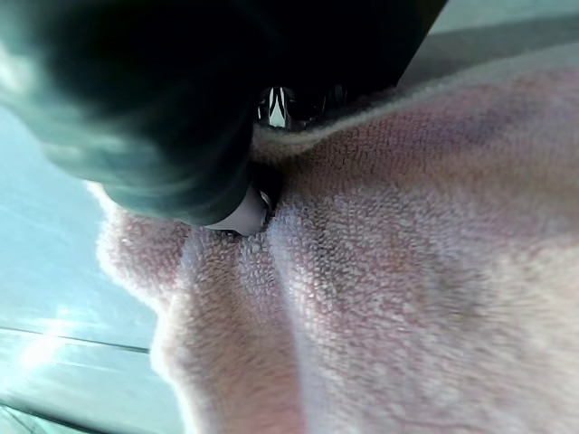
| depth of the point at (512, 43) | 114 millimetres |
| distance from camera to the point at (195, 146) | 61 millimetres |
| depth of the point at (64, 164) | 61 millimetres |
